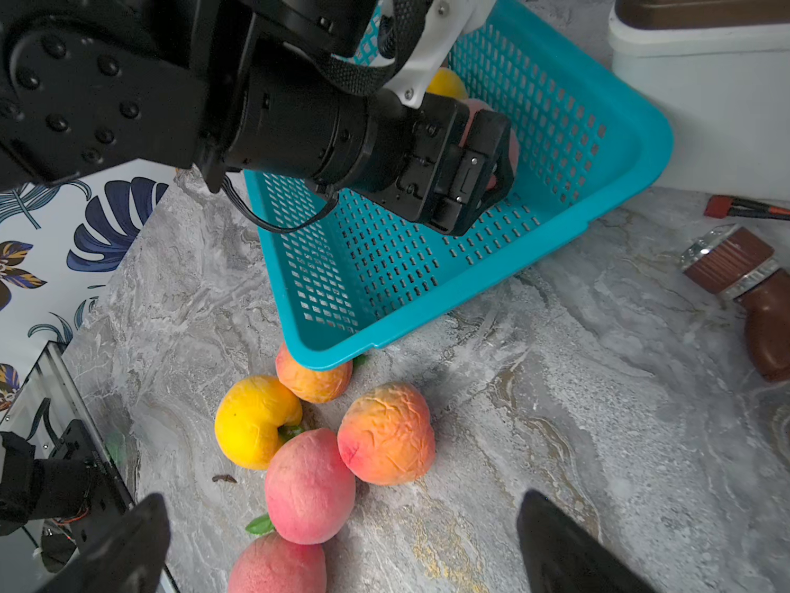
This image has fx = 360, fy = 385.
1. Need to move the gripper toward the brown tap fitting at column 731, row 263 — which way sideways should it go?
right
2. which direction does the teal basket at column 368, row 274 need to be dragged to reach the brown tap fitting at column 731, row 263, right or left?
right
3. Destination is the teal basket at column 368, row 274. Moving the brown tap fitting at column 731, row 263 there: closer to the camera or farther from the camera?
farther
